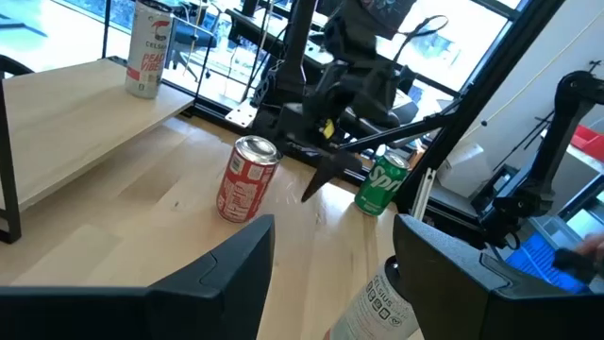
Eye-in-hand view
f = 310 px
Give the range difference of the spot at pixel (239, 108) relative to the spot at pixel (88, 220). Measure in cm. Around 38.3 cm deeper.
Give the range difference of the spot at pixel (579, 76) relative to the spot at pixel (84, 244). Measure in cm. Around 26.1 cm deeper.
Give the range difference of the spot at pixel (406, 100) relative to the spot at pixel (347, 161). Measure in cm. Around 84.7 cm deeper.
